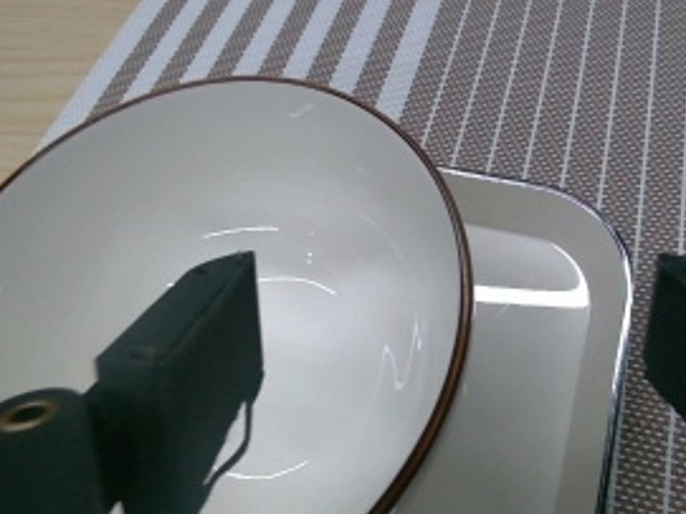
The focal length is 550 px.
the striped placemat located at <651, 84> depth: 190 mm
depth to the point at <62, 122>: 252 mm
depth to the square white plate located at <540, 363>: 151 mm
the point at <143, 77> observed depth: 254 mm
